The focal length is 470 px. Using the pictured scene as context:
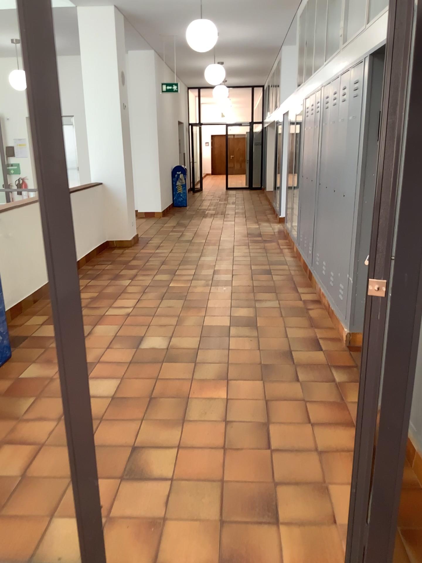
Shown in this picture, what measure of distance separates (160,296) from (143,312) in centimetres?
45

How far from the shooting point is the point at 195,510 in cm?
208

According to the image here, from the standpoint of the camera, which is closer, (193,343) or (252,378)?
(252,378)

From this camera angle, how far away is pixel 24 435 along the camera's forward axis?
266 centimetres

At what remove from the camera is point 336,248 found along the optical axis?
162 inches

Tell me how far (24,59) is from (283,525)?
1.97 m

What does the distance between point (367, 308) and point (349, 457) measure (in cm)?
130

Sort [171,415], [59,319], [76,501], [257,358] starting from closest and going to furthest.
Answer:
[59,319] < [76,501] < [171,415] < [257,358]

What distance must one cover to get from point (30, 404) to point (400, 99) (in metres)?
2.71

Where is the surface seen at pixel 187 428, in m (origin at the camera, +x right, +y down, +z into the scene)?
(-0.13, 0.88, 2.68)

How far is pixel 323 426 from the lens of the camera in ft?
8.77

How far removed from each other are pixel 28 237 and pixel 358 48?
3.47 m

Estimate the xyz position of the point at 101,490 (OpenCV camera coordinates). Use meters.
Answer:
(-0.51, 1.01, 2.20)

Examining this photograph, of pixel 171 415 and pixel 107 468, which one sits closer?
pixel 107 468

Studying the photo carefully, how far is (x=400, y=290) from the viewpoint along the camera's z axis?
52.0 inches

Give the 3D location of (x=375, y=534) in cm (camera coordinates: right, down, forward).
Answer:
(57, 89, 161)

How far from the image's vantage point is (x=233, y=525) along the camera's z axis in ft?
6.54

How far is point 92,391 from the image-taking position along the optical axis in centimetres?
314

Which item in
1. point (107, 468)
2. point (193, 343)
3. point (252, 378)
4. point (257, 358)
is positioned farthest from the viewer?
point (193, 343)

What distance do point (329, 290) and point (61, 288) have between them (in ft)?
11.5

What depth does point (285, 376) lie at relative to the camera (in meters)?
3.28

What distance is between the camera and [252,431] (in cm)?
265

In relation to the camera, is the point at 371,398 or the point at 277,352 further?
the point at 277,352
